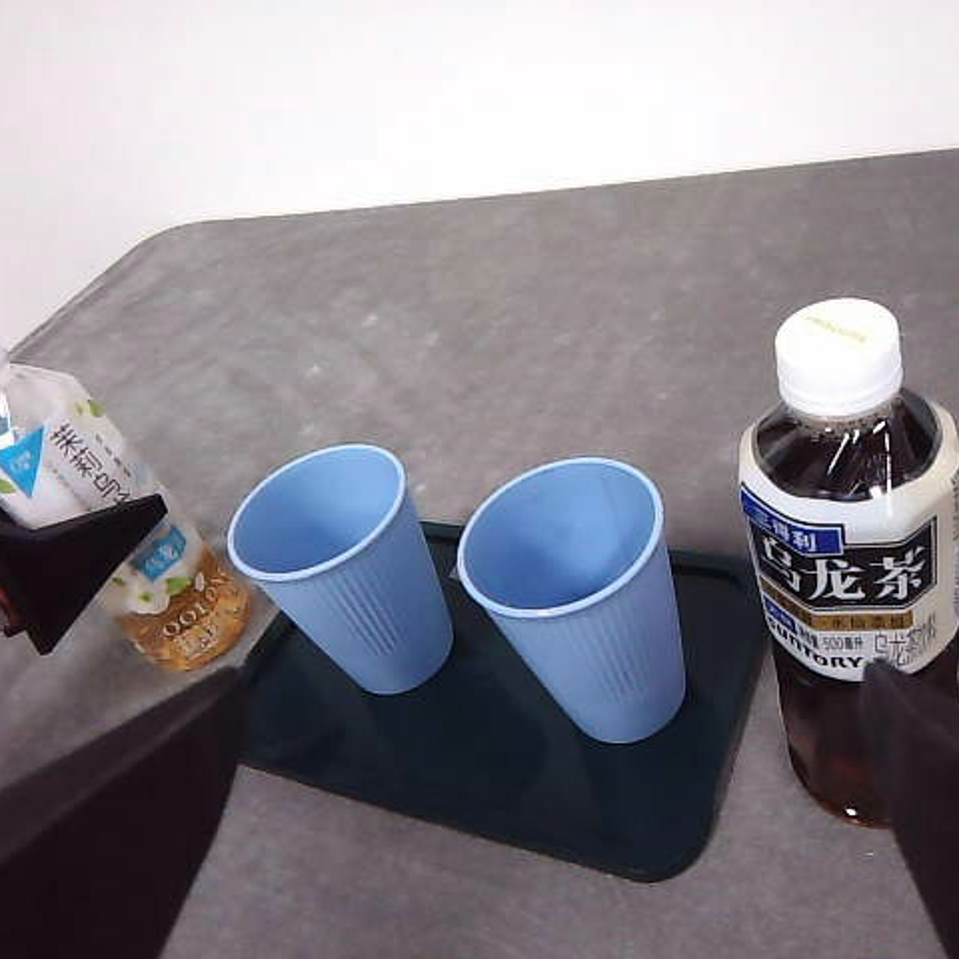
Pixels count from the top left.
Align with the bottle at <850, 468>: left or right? The bottle at <850, 468>? right.
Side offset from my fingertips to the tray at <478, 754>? I'd say 33 mm to the left.
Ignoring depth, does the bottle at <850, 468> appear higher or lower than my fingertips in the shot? The bottle at <850, 468> is higher in the shot.
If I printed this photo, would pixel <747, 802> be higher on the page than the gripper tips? No.
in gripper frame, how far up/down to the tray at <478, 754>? Move the gripper 186 mm down.
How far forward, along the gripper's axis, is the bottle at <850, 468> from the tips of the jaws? 112 mm in the pointing direction.
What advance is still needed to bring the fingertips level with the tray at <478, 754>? I'd say 222 mm.
